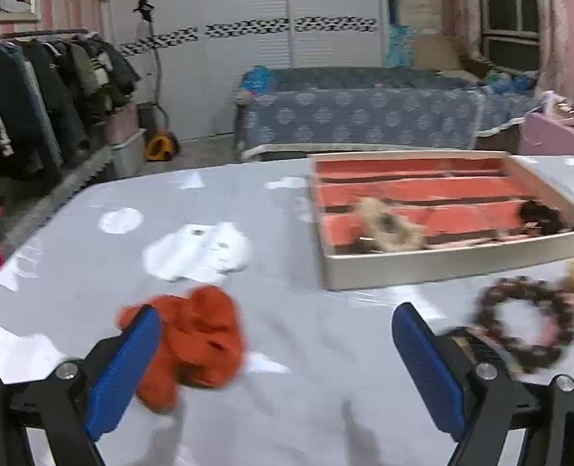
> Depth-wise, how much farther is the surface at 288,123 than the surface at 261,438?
126.8 cm.
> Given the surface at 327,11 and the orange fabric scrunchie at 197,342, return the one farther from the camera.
I think the surface at 327,11.
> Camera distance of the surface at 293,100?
It's about 137.5 cm away.
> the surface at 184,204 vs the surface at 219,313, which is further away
I think the surface at 184,204.
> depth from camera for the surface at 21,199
It's about 135.4 cm away.
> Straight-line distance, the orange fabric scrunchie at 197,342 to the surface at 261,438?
Straight line: 7.0 cm.
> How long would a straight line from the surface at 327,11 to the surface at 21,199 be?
I get 327.2 cm.
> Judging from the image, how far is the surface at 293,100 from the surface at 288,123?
About 11.3 cm.
